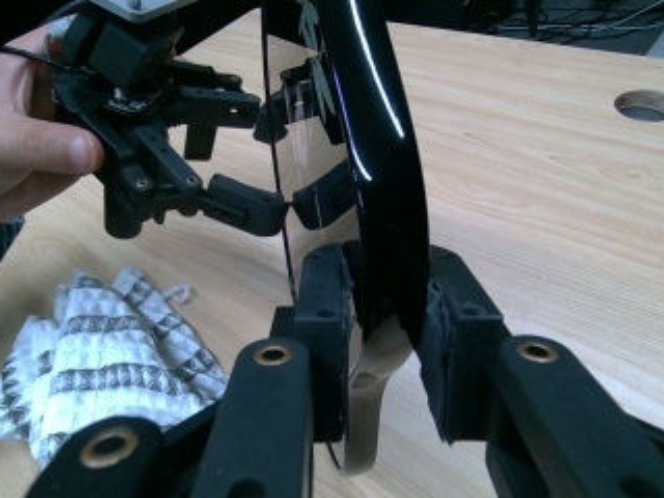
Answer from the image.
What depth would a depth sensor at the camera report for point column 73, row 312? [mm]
Somewhere near 284 millimeters.

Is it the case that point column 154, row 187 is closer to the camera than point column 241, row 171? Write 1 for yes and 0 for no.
1

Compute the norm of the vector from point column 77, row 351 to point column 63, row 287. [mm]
My estimate is 76 millimeters.

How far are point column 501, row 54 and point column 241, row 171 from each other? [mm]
Around 303 millimeters.

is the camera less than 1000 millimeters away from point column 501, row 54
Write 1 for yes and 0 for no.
1

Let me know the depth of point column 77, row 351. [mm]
Approximately 267 millimeters.

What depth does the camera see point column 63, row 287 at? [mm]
322 millimeters from the camera.

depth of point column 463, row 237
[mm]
Close to 322 millimeters.

